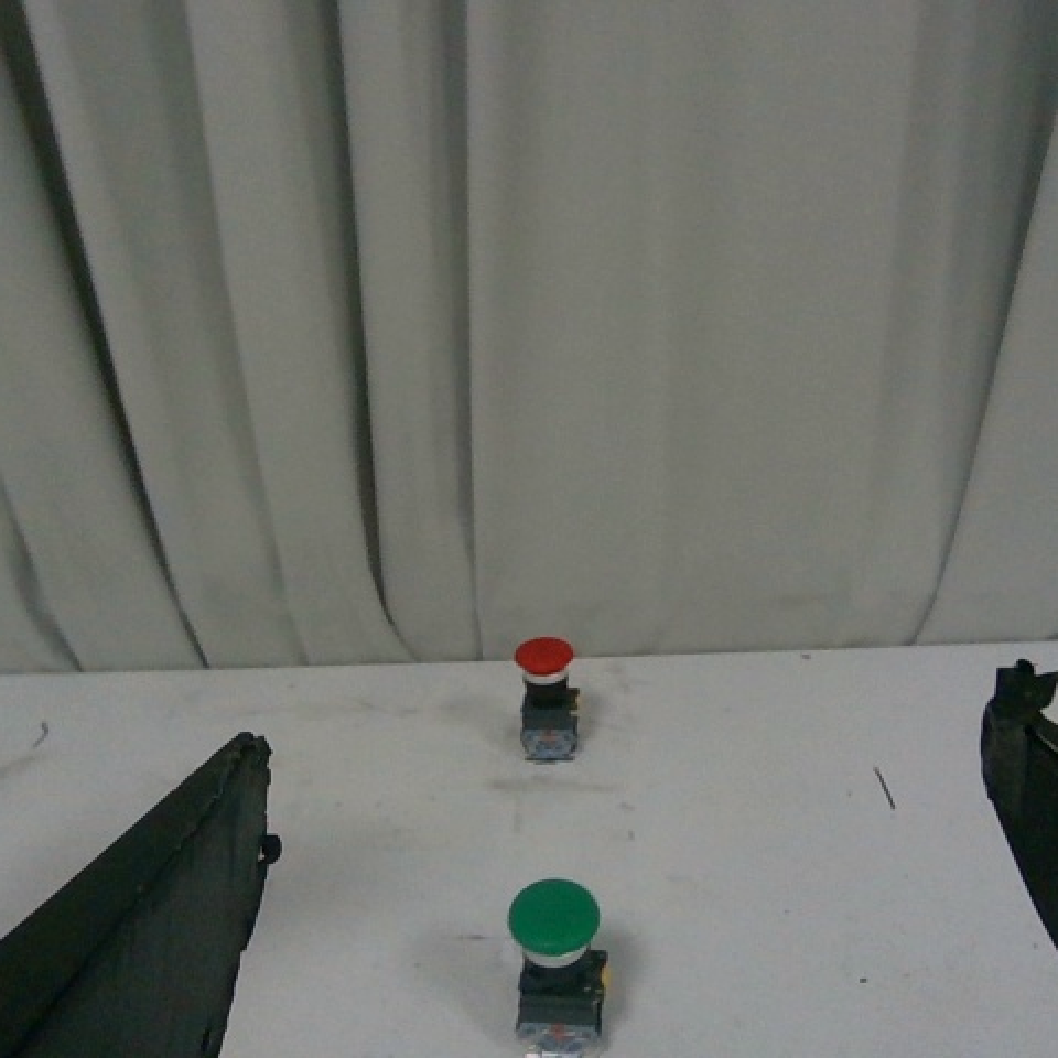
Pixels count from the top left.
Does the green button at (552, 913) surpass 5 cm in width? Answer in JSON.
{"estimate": false}
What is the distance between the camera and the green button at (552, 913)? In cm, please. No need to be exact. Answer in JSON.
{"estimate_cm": 36}
